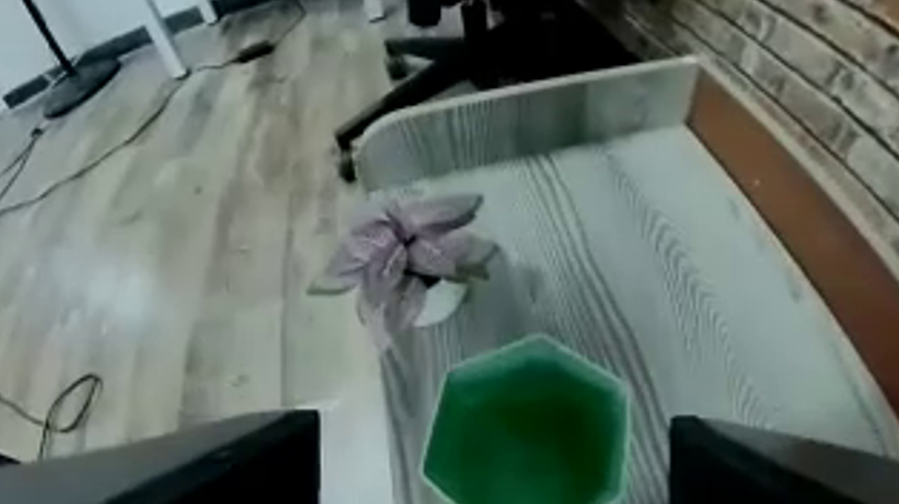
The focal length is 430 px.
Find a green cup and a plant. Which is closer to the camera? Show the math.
Green cup: at (531, 428), depth ≈ 14.5 cm
Plant: at (402, 250), depth ≈ 21.8 cm
Depths: 14.5 < 21.8
Closer to the camera: green cup
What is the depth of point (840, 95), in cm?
45.0
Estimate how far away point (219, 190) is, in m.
0.913
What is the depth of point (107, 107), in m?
1.307
